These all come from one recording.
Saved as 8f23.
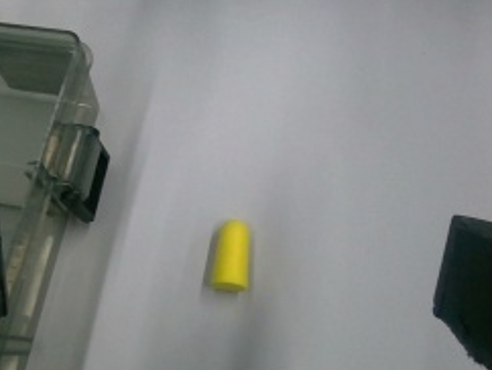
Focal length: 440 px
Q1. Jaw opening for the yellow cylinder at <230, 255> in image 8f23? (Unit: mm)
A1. Roughly 11 mm.

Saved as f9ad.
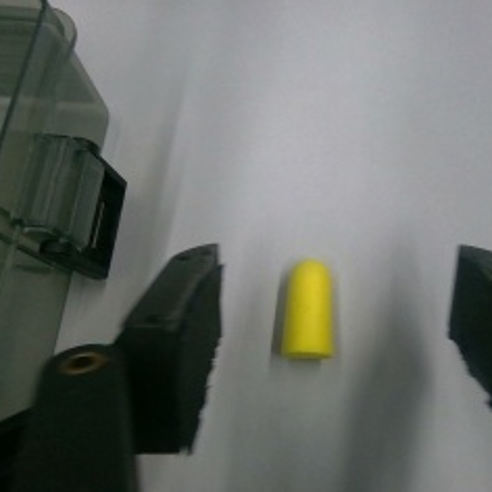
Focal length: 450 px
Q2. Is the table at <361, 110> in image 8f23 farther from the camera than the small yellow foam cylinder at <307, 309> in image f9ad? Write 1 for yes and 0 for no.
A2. 1

